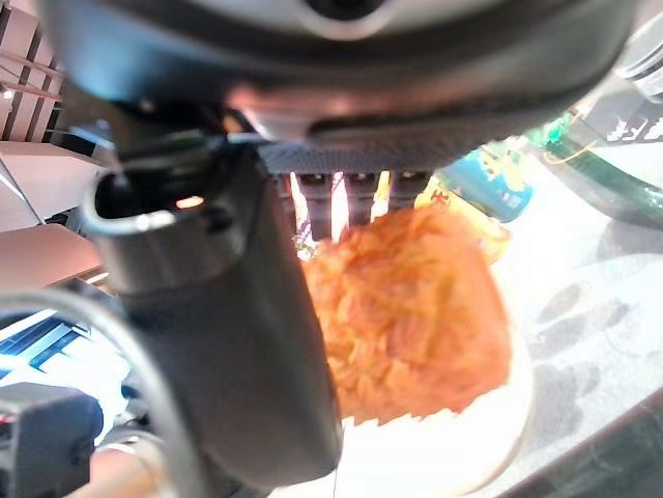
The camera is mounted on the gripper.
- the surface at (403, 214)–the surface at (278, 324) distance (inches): 2.6
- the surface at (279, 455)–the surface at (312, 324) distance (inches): 1.6
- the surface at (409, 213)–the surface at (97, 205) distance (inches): 3.5
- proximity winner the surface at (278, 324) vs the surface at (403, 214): surface at (278, 324)
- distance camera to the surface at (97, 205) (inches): 2.1
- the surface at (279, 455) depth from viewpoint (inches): 3.4
